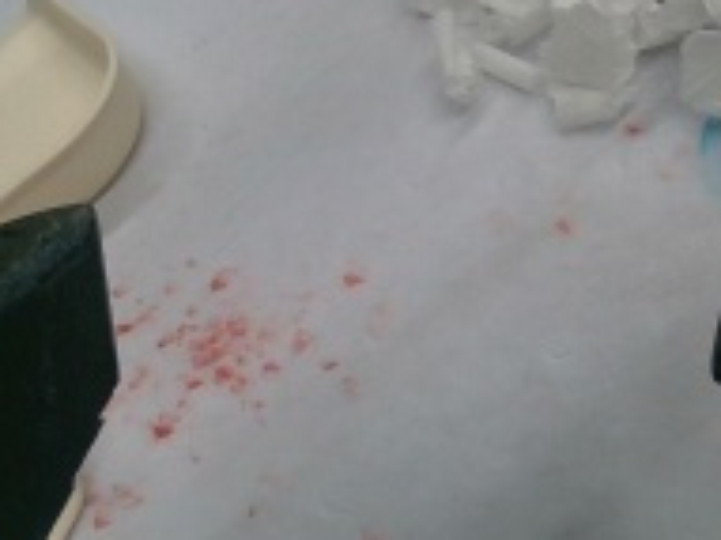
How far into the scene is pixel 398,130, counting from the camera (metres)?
0.200 metres
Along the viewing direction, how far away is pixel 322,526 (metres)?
0.146 metres
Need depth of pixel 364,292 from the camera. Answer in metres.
0.174 metres
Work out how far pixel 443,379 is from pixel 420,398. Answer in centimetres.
0.6 centimetres
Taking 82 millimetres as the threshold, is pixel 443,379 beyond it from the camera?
Yes
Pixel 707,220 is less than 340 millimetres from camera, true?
Yes
